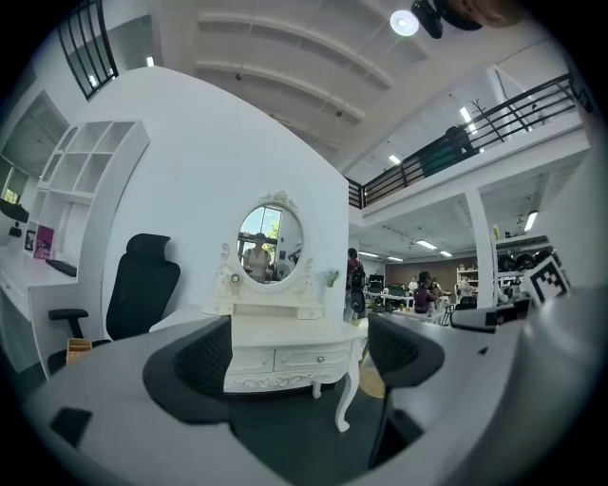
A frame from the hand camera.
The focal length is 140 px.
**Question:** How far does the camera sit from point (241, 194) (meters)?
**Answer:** about 0.941 meters

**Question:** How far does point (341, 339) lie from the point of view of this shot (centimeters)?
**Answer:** about 60.6 centimeters

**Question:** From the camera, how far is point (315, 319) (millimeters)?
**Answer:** about 874 millimeters

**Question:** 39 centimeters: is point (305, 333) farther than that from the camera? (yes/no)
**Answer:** yes

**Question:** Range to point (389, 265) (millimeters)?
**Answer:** about 5962 millimeters

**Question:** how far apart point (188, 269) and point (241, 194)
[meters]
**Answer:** about 0.617 meters

